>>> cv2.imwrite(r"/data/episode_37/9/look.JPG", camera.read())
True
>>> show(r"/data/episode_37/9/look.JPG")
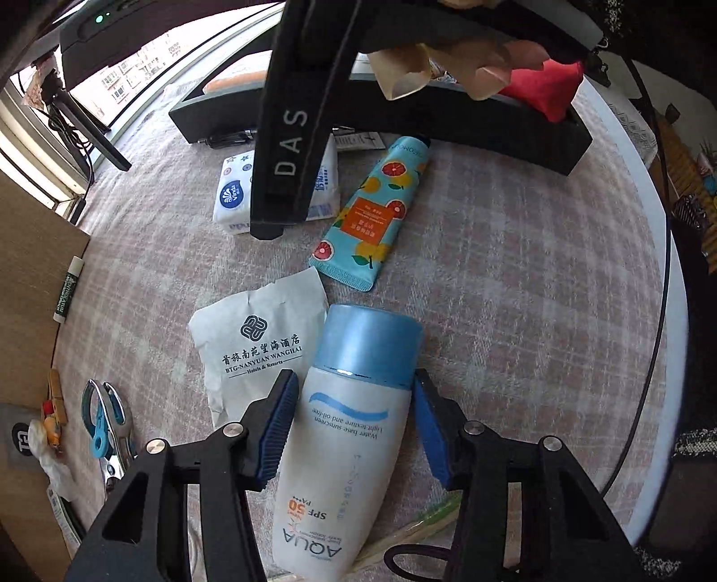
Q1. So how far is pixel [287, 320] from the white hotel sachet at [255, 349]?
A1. Roughly 0.021m

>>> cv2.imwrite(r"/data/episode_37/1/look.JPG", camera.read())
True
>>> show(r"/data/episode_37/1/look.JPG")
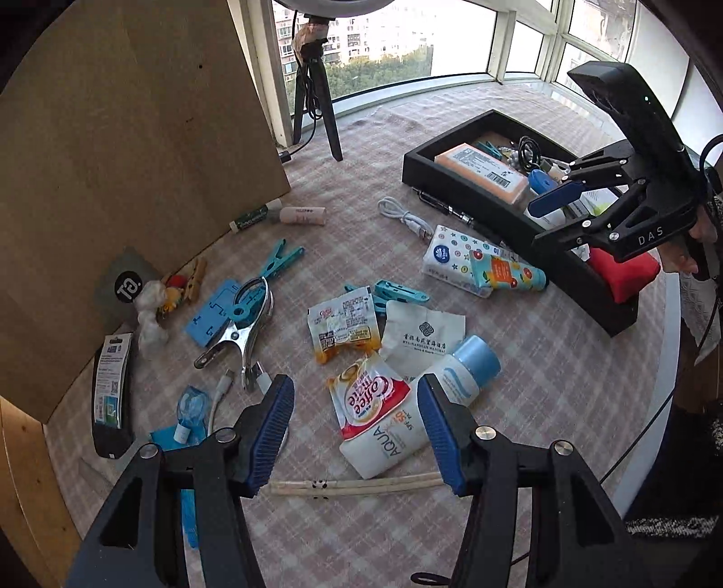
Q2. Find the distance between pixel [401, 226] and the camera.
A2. Roughly 0.306m

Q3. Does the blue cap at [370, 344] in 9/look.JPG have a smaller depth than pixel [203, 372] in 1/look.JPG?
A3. Yes

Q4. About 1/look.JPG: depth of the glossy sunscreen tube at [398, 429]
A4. Roughly 0.185m

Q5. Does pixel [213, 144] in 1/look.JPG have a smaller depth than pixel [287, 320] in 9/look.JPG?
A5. No

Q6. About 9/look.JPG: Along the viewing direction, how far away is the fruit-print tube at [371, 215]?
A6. Roughly 0.143m

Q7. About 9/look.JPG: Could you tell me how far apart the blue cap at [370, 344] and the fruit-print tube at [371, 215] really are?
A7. Roughly 0.076m

